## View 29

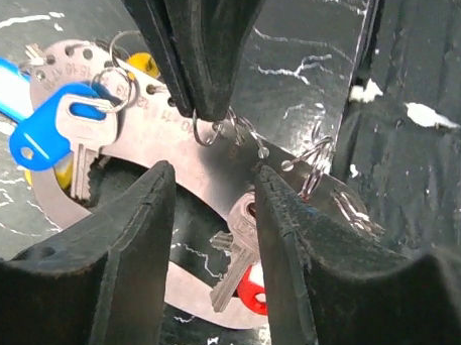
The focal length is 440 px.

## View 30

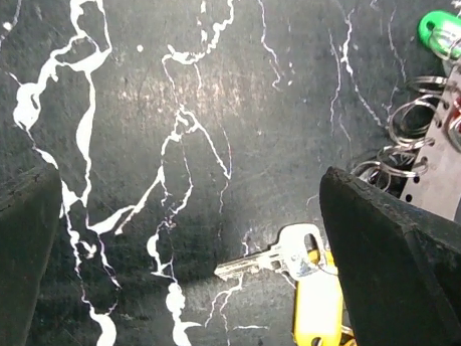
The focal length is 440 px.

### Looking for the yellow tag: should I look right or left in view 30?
right

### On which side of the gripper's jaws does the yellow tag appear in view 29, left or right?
left

